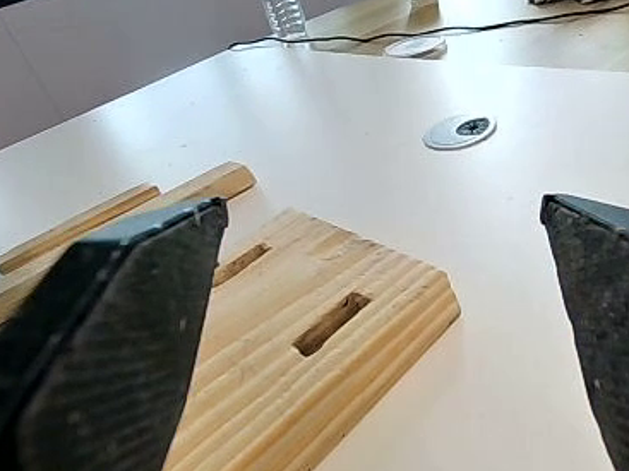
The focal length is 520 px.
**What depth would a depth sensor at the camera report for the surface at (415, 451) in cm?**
19.4

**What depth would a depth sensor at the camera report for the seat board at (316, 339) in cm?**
22.4

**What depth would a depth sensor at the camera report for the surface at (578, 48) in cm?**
49.8

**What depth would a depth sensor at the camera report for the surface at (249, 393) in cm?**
20.8

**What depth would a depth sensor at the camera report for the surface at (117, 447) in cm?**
7.0

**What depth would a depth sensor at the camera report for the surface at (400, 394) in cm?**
21.6

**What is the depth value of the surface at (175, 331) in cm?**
8.4

